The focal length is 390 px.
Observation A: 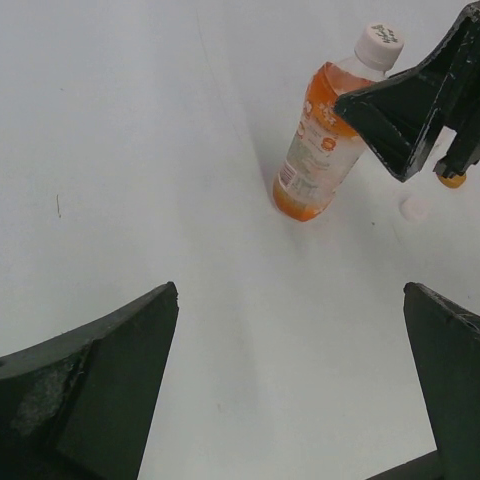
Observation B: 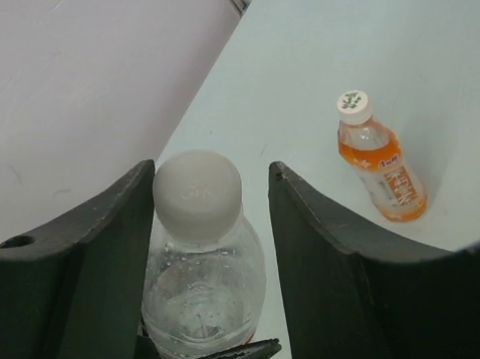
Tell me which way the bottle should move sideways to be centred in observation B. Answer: left
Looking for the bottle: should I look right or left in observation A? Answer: right
